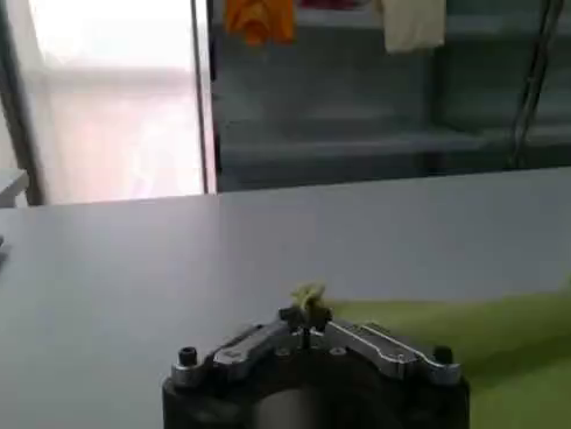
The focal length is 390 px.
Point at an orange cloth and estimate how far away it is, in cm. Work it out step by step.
Position in the image: (259, 20)
Endpoints: (225, 22), (293, 22)
Apparent size = 293 − 225 = 68 px
Real size ≈ 17.5 cm
Distance = focal length × real size / apparent size = 390 × 17.5 / 68 = 100.4 cm
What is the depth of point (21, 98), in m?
1.444
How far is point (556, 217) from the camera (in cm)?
50.0
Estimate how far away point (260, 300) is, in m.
0.327
